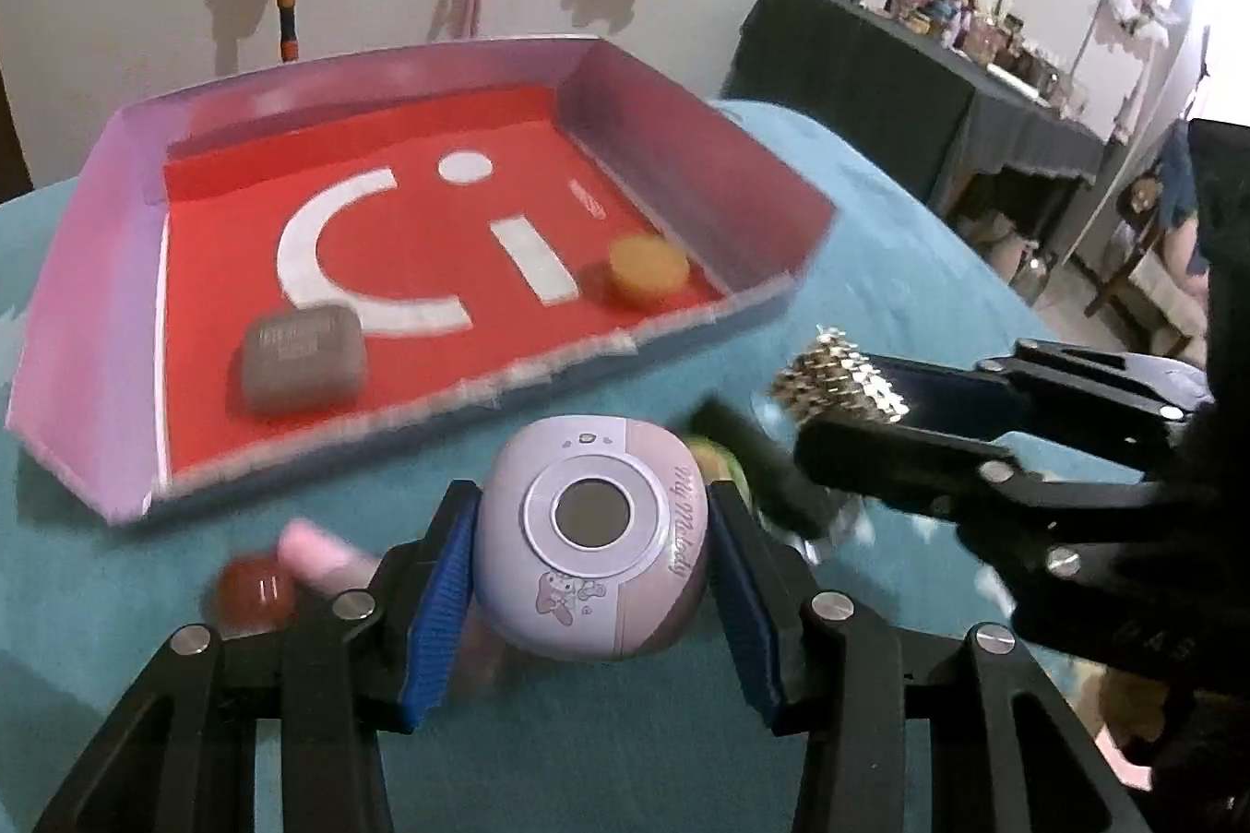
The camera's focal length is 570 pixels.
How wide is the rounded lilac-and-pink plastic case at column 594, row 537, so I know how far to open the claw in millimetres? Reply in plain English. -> 42 mm
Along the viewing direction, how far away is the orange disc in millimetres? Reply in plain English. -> Looks like 257 mm.
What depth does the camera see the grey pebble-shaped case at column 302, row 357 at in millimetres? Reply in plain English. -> Estimated at 184 mm.
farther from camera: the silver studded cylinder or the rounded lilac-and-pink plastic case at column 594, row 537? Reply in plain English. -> The silver studded cylinder is further.
